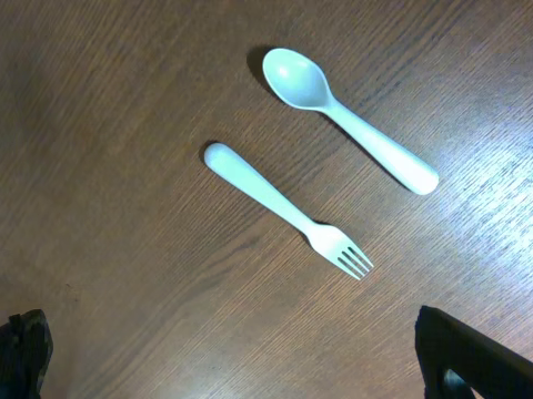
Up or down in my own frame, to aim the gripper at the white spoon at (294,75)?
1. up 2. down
1
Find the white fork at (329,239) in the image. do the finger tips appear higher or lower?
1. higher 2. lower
2
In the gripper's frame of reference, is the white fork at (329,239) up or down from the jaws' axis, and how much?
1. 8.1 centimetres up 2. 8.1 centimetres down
2
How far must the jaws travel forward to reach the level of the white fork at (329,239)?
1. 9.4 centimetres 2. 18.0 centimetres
2
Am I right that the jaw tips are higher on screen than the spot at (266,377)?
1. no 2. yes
2
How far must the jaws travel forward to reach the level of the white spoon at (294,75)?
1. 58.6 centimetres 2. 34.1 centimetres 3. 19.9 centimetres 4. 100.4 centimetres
3
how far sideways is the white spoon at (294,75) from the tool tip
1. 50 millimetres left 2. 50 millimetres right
2
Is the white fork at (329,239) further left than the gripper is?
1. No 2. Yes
1
